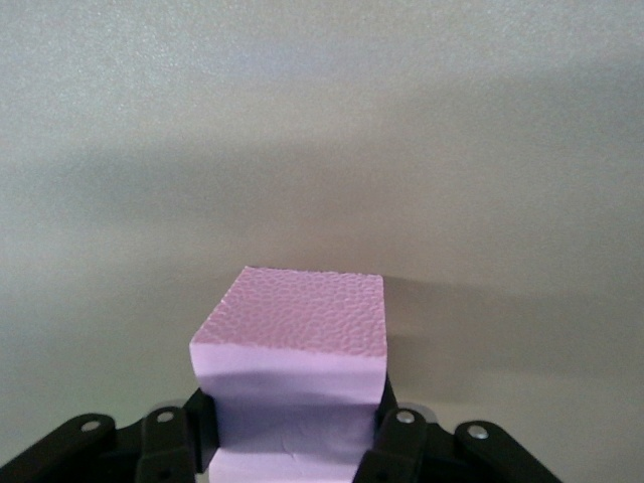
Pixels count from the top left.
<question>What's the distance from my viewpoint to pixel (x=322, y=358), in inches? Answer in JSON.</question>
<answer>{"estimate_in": 4.4}</answer>
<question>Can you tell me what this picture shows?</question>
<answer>A black two-fingered gripper is holding a pink block with a textured top against a plain greyish surface.</answer>
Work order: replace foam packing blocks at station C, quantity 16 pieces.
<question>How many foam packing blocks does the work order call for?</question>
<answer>The work order calls for 16 pieces.</answer>
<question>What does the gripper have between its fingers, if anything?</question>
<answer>A pink block</answer>
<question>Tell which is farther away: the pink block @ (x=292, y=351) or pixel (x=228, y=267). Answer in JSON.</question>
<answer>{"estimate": "pixel (x=228, y=267)"}</answer>
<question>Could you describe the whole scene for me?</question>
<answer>Two black jointed gripper fingers with silver screws reach in from the bottom of the picture and hold a pink block between them. The block has a dimpled top face and a smoother, paler front with a shadow across it. Behind it is a plain, greyish surface with soft shadows and nothing else on it.</answer>
